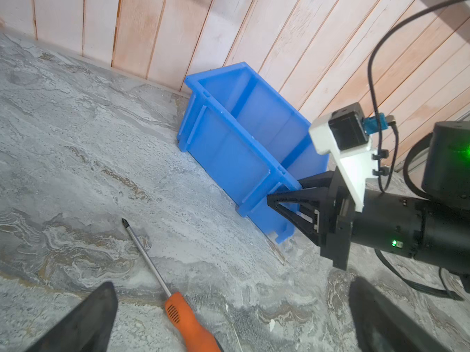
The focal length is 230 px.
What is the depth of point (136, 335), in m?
0.22
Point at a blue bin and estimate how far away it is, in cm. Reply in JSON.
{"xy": [243, 131], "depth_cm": 30.5}
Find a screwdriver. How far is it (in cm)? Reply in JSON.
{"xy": [203, 347], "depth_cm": 21.3}
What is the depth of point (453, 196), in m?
0.18
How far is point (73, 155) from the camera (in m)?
0.29
